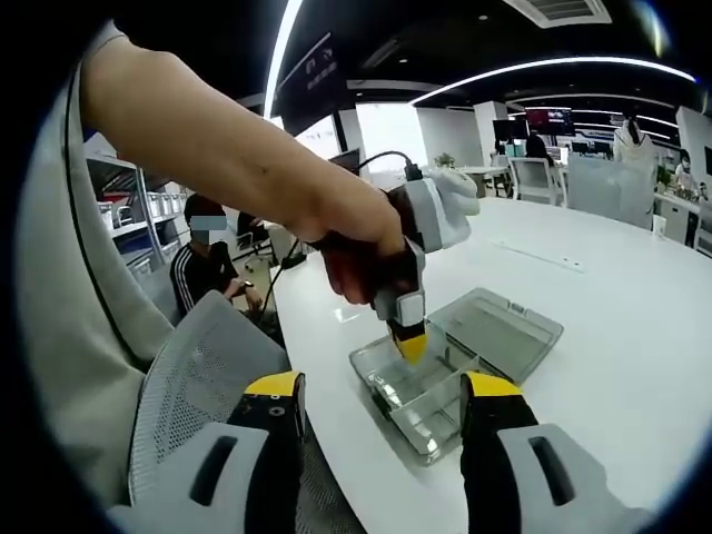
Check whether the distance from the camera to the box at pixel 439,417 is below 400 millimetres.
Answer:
Yes
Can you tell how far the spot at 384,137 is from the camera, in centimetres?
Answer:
Approximately 451.2 centimetres
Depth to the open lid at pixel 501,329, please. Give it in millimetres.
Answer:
Approximately 285 millimetres
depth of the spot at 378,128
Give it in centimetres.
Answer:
Approximately 441.0 centimetres
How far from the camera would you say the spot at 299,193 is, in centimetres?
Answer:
Approximately 15.2 centimetres
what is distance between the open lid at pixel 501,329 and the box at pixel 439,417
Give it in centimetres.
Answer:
Approximately 14.9 centimetres
